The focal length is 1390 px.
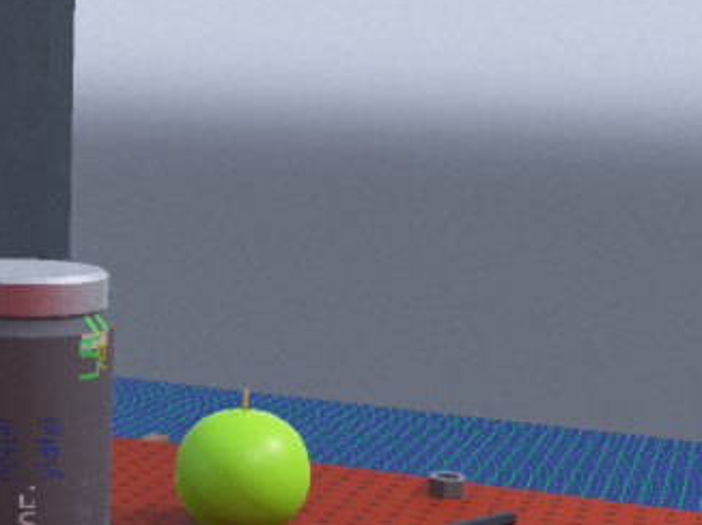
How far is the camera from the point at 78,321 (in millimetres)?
480

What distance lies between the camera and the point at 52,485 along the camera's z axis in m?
0.475

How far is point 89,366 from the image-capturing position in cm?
48.1

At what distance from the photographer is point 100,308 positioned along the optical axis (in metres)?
0.490

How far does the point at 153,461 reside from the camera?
79.8cm

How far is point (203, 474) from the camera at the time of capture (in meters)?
0.638

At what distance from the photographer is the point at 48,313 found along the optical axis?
18.51 inches

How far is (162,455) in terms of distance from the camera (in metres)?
0.815

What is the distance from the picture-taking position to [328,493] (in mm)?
752
